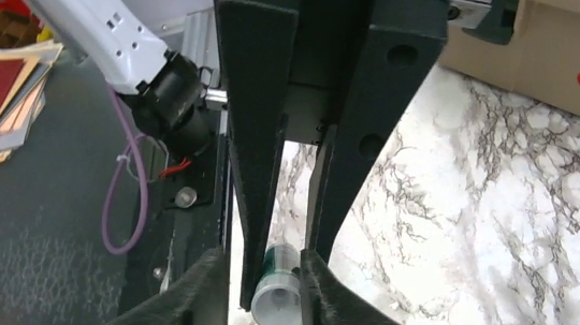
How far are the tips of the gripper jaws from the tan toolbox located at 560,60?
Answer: 403 mm.
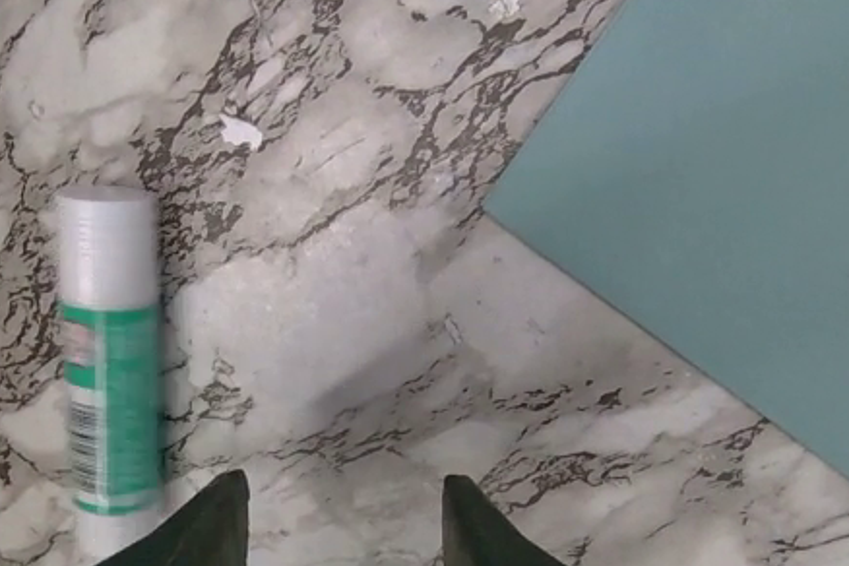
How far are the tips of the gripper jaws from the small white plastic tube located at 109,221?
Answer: 70 mm.
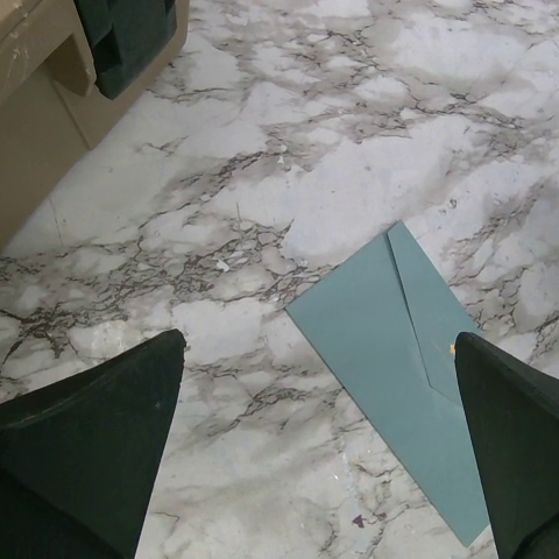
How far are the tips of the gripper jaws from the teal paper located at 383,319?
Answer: 186 mm.
